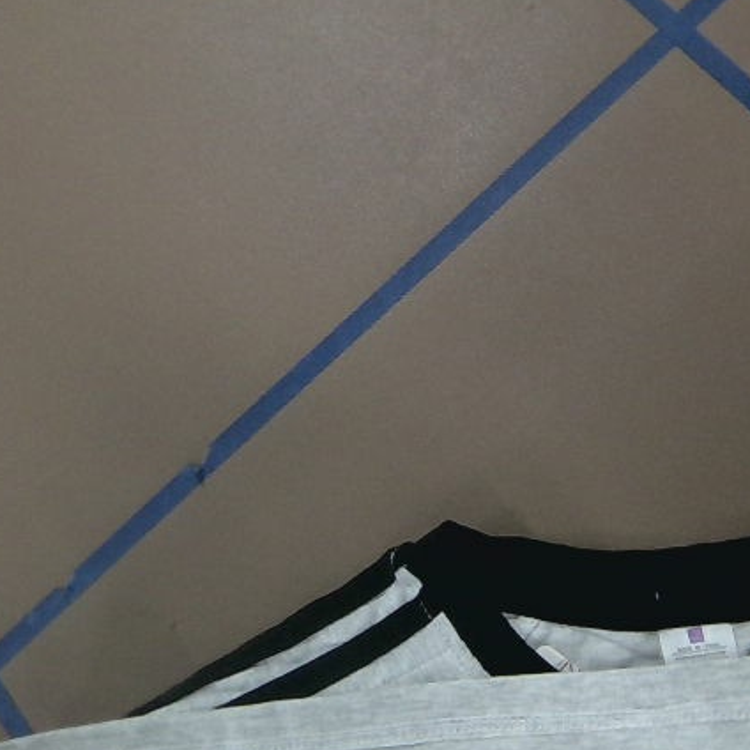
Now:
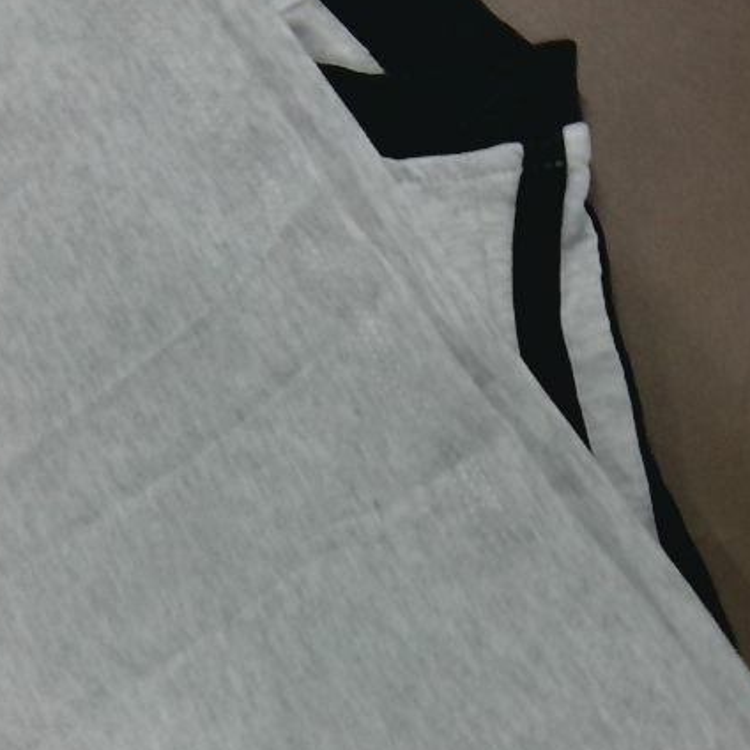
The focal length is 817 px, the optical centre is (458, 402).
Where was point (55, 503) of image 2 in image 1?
out of view
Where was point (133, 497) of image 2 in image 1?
out of view
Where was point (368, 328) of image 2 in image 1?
out of view
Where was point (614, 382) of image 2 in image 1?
out of view
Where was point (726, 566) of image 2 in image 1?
out of view
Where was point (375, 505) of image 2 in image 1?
out of view
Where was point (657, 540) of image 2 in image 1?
out of view
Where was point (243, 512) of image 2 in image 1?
out of view
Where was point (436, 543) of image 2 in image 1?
out of view
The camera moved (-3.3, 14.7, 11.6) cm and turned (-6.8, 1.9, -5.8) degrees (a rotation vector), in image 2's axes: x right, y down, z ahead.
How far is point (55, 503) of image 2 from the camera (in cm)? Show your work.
Same point in image 1: out of view, so can't triangulate
Estimated depth ~ 20.9 cm
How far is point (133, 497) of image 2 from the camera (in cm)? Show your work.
Same point in image 1: out of view, so can't triangulate
Estimated depth ~ 20.6 cm
